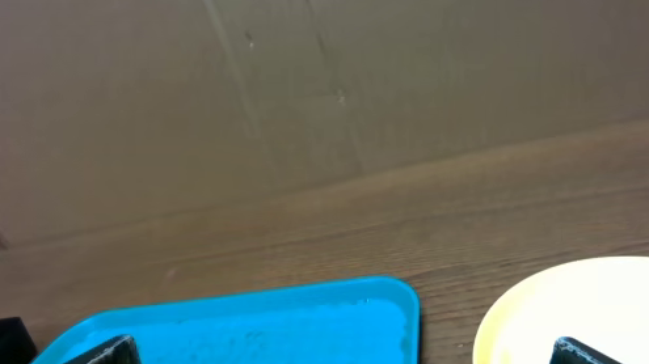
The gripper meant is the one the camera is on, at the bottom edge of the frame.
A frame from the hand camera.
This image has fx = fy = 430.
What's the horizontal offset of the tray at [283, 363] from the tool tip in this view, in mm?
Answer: 50 mm left
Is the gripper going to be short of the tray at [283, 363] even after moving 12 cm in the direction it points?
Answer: yes
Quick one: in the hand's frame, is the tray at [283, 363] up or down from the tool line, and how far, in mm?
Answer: 195 mm down
